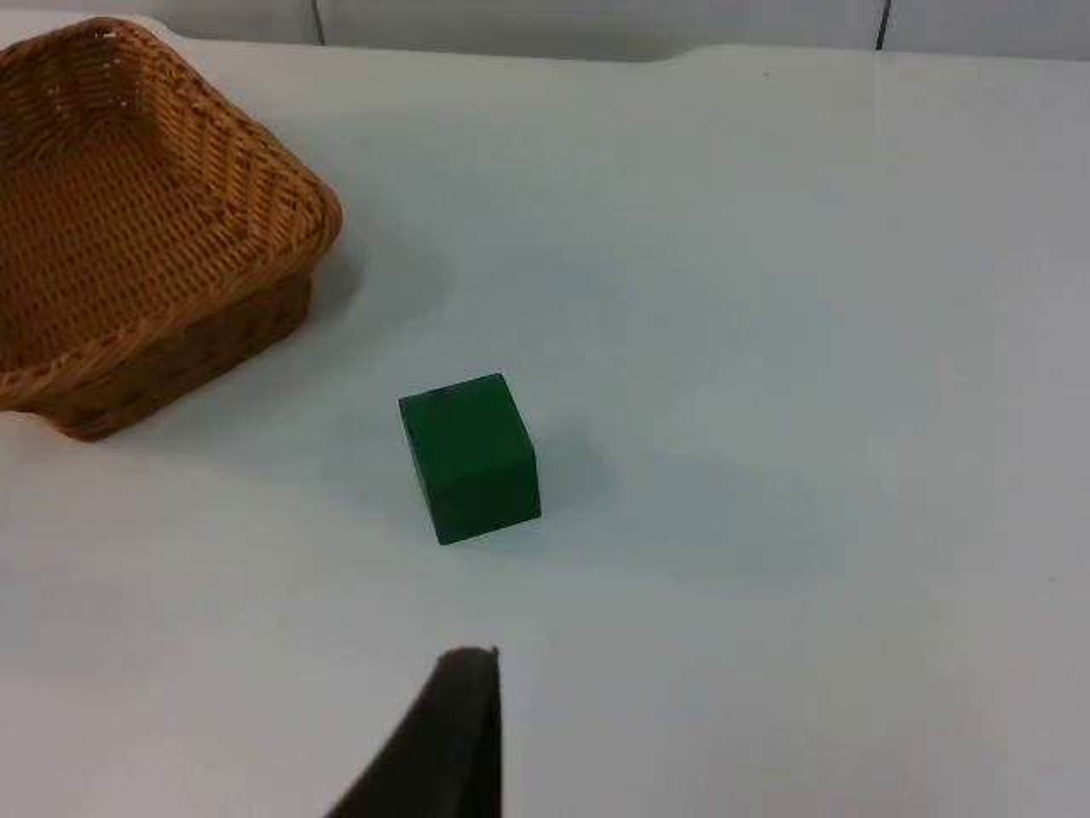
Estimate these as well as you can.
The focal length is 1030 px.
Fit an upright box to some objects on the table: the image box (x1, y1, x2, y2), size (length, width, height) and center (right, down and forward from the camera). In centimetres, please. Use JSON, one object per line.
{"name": "green cube", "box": [399, 373, 542, 545], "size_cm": [4.9, 4.9, 5.1], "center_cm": [-3.3, 2.5, 46.1]}

